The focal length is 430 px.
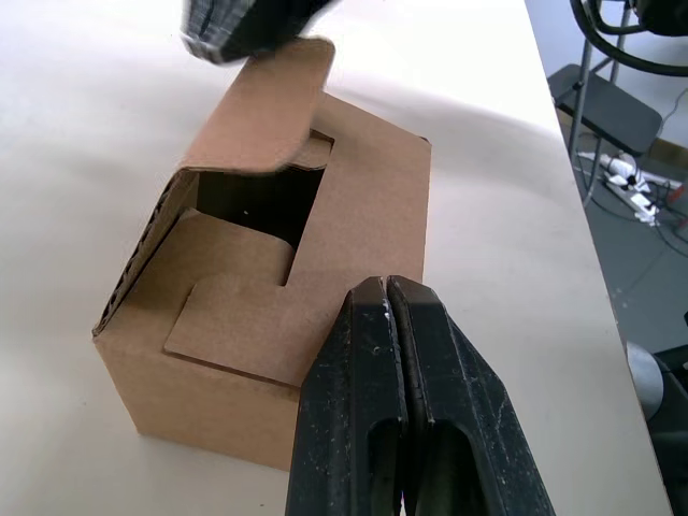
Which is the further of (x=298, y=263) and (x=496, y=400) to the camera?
(x=298, y=263)

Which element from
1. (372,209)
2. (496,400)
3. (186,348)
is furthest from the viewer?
(372,209)

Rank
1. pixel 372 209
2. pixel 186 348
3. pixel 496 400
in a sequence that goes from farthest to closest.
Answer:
pixel 372 209 > pixel 186 348 > pixel 496 400

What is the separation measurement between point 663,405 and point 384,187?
233 millimetres

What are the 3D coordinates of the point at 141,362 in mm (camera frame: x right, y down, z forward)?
(-42, 22, 88)

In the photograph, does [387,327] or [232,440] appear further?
[232,440]

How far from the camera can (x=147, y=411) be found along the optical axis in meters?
0.108

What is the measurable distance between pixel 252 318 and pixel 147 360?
2.2cm

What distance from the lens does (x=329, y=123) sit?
0.138 m

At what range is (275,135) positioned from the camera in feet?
0.309

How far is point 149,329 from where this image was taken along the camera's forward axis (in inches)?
3.48

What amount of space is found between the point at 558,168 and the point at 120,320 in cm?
29.8

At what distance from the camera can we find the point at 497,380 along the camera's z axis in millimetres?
65

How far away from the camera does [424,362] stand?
0.206 ft

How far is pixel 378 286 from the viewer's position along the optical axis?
85mm

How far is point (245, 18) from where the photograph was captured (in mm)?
92

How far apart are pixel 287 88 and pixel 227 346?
0.064 m

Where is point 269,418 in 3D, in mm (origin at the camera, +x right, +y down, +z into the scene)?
(-17, 37, 95)

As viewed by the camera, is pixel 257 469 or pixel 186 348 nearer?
pixel 186 348

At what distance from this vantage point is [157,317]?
0.090m

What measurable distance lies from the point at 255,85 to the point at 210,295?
5.3cm

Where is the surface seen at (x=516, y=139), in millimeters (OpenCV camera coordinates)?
(126, -85, 311)

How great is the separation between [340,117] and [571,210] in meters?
0.196
